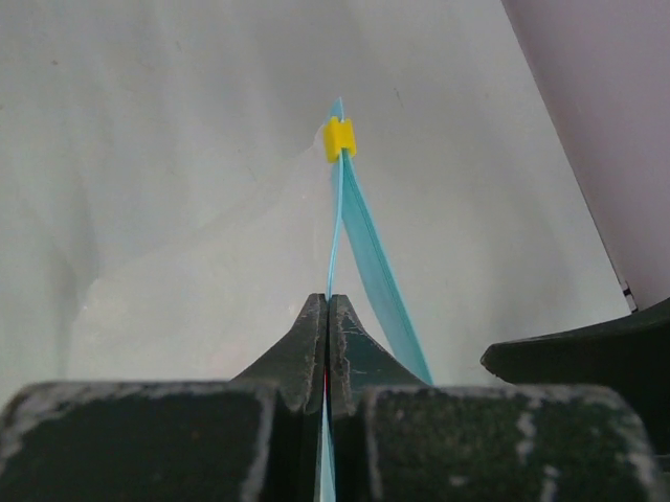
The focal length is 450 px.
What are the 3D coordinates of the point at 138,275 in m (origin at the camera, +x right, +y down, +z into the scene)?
(-0.155, 0.019, 0.355)

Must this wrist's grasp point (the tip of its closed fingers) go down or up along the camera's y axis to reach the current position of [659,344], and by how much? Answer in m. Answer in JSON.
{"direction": "down", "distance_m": 0.024}

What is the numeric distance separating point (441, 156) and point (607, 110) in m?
0.289

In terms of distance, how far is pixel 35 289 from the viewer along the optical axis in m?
0.324

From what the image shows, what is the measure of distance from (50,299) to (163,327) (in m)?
0.082

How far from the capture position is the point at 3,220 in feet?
1.069

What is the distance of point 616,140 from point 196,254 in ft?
1.911

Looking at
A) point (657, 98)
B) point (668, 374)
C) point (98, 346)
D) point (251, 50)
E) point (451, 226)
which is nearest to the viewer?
point (668, 374)

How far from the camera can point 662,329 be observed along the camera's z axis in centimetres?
20.6

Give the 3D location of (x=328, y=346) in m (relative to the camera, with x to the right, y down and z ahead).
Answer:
(-0.002, 0.021, 0.100)

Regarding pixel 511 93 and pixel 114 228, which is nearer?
pixel 114 228

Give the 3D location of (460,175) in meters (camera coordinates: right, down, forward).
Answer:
(0.146, -0.089, 0.524)

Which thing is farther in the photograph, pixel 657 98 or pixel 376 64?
pixel 657 98

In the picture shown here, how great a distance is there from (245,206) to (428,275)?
20.2 cm

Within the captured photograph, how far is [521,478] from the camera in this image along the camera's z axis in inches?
1.17

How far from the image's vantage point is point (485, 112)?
0.568 metres

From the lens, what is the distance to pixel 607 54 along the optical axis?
0.600 metres

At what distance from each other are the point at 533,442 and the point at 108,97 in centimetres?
42.8

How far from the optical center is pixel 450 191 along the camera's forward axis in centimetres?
51.2

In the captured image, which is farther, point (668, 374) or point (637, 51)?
point (637, 51)

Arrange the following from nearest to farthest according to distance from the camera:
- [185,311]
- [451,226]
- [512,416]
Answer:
[512,416], [185,311], [451,226]

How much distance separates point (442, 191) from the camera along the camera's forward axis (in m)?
0.507

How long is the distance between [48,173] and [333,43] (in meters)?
0.314

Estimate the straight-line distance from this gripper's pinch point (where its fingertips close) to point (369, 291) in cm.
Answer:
29.0

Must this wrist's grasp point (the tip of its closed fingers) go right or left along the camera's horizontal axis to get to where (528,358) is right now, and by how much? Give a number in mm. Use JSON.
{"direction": "right", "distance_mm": 98}

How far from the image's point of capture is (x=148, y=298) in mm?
354

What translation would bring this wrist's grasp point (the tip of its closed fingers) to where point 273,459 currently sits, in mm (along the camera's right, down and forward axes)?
(-4, -1, -111)
